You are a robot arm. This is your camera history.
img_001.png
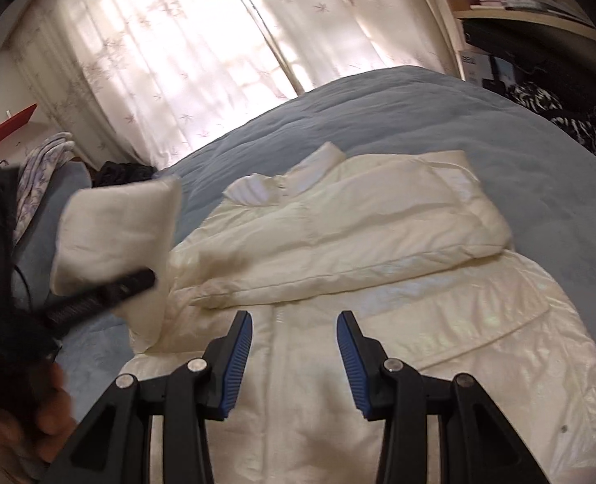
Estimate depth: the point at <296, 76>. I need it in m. 1.087 m
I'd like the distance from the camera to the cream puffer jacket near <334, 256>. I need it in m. 0.270 m
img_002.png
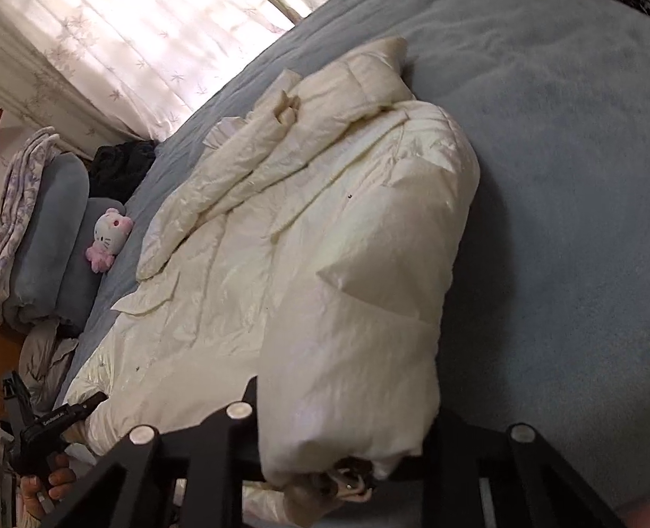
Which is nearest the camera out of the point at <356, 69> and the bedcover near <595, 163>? the bedcover near <595, 163>
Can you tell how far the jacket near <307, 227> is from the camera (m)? 0.285 m
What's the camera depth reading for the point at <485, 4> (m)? 0.348 m
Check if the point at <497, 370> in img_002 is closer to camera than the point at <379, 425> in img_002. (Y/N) N
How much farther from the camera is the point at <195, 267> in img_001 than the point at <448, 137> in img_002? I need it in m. 0.180 m
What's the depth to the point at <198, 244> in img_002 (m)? 0.435 m
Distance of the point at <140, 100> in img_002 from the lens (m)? 1.330 m
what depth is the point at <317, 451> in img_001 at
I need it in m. 0.148 m
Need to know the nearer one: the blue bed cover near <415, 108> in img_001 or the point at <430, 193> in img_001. the point at <430, 193> in img_001
